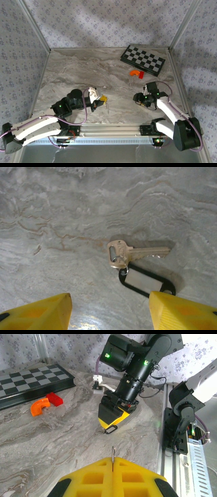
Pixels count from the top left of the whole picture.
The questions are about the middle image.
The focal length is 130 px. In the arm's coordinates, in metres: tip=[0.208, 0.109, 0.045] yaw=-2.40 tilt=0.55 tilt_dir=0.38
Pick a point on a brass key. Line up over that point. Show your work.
Brass key: pixel (136, 254)
Going straight down, the gripper lands at: (127, 280)
Error right in the picture ≈ 0.007 m
Error up in the picture ≈ 0.025 m
Picture right, in the arm's axes = (cos(yaw), sin(yaw)) = (cos(-2.40), sin(-2.40)) = (-0.737, -0.675)
Picture up, in the arm's axes = (-sin(yaw), cos(yaw)) = (0.675, -0.737)
Move = error right * picture right + error up * picture up = 0.007 * (-0.737, -0.675) + 0.025 * (0.675, -0.737) = (0.012, -0.023) m
Goal = tip + move = (0.208, 0.109) + (0.012, -0.023) = (0.220, 0.086) m
Distance to move = sqrt(0.012^2 + (-0.023)^2) = 0.026 m
Already lined up (within 0.02 m)? 0.026 >= 0.02, so no
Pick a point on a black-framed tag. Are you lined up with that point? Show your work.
Black-framed tag: pixel (146, 282)
Going straight down, the gripper lands at: (127, 280)
Error right in the picture ≈ 0.017 m
Error up in the picture ≈ 0.001 m
Picture right, in the arm's axes = (cos(yaw), sin(yaw)) = (cos(-2.40), sin(-2.40)) = (-0.737, -0.675)
Picture up, in the arm's axes = (-sin(yaw), cos(yaw)) = (0.675, -0.737)
Move = error right * picture right + error up * picture up = 0.017 * (-0.737, -0.675) + 0.001 * (0.675, -0.737) = (-0.012, -0.012) m
Goal = tip + move = (0.208, 0.109) + (-0.012, -0.012) = (0.196, 0.097) m
Distance to move = sqrt((-0.012)^2 + (-0.012)^2) = 0.017 m
Lined up (within 0.02 m)? 0.017 < 0.02, so yes
